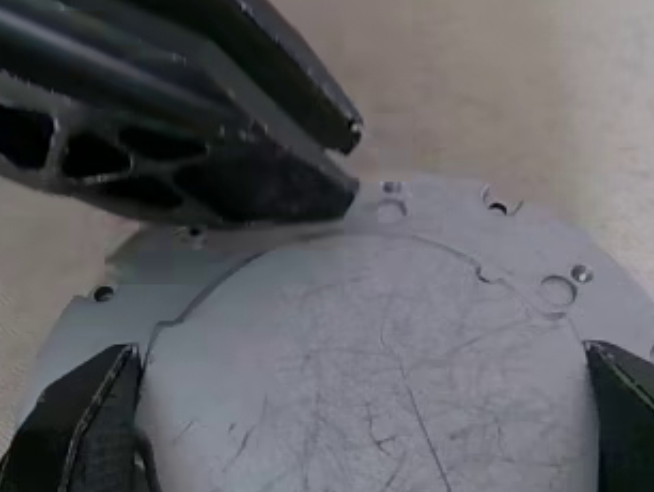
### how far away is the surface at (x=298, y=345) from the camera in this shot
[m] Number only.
0.104

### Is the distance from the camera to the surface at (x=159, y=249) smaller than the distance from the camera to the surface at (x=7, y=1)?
no

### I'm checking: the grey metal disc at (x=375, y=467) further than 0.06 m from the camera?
yes

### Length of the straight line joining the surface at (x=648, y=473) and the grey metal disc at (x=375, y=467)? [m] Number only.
0.028

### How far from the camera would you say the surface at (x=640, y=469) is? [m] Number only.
0.089

